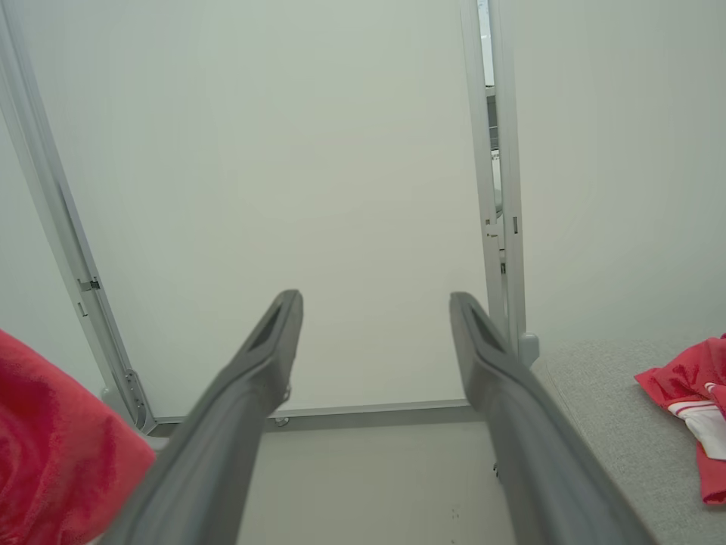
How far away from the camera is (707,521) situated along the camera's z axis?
25.7cm

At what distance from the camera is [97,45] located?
2.578ft

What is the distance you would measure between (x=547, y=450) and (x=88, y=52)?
3.609 feet

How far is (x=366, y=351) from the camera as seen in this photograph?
89.1 cm

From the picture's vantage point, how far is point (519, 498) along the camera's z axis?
63mm

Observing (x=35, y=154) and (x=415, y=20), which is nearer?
(x=415, y=20)

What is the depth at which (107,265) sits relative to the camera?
93.0 cm

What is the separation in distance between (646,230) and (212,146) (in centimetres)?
92.1

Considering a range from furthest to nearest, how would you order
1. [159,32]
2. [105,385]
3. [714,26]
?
[105,385], [159,32], [714,26]

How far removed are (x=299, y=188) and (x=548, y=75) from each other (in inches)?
21.18

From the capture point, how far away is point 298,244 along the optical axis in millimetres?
845

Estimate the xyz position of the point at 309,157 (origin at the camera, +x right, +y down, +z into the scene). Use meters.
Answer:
(-0.115, -0.247, 0.792)

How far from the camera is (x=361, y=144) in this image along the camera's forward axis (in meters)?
0.771

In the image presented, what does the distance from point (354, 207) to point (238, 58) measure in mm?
388

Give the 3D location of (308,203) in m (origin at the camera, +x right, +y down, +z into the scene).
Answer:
(-0.120, -0.151, 0.818)

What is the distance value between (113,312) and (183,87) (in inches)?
23.64

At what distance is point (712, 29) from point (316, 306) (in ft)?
3.056

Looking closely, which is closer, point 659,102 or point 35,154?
point 659,102

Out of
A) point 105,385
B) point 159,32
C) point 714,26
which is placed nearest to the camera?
point 714,26

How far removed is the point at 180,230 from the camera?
87.7 cm

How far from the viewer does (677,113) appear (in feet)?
2.190

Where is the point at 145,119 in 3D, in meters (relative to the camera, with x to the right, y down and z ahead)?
(-0.488, -0.344, 0.816)

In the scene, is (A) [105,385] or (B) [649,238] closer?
(B) [649,238]
